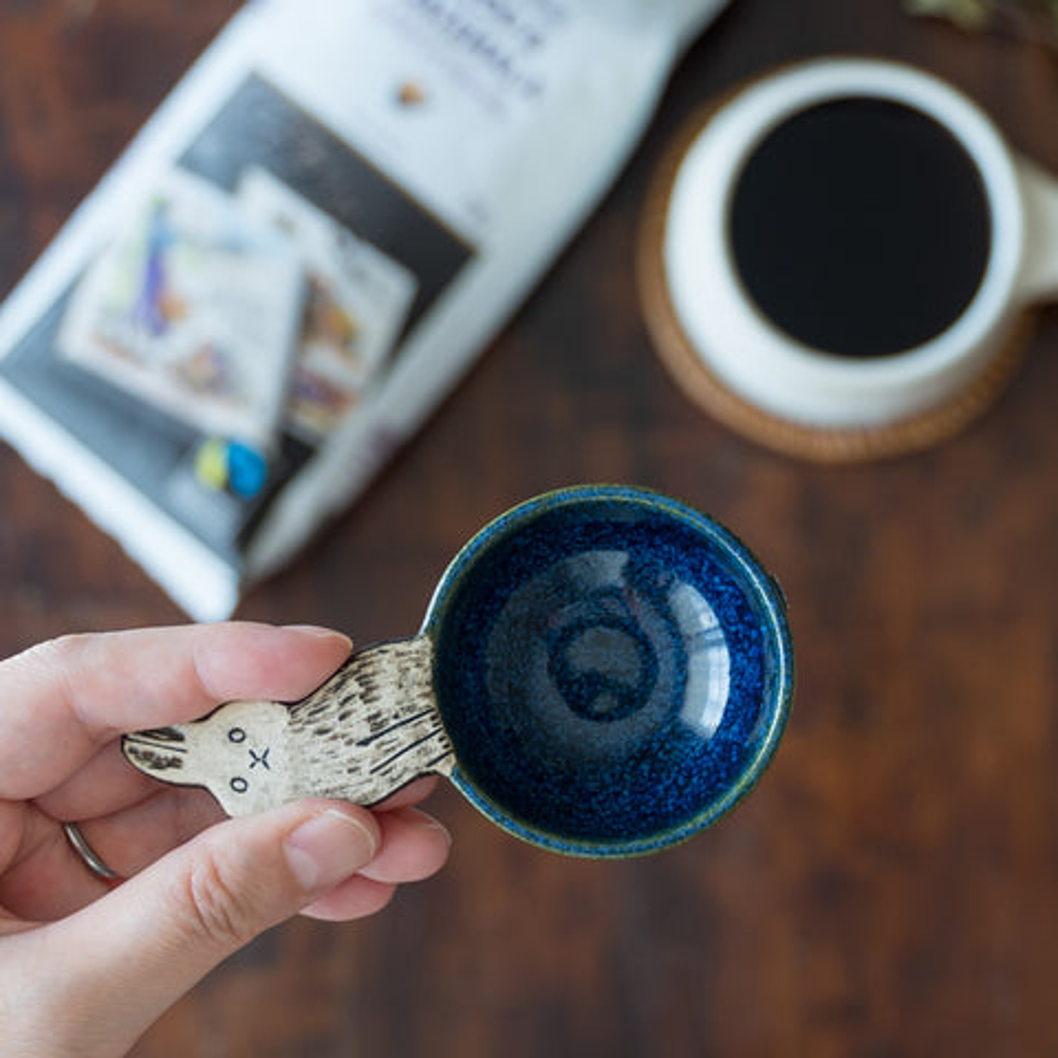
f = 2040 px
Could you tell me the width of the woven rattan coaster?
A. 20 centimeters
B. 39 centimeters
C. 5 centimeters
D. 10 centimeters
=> D
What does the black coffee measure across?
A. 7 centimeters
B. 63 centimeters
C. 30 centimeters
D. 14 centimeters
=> A
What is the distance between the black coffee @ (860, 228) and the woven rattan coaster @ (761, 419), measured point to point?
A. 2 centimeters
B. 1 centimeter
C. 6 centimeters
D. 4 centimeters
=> C
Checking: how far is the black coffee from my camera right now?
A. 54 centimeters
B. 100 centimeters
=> A
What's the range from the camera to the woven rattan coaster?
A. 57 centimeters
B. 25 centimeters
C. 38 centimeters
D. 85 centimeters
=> A
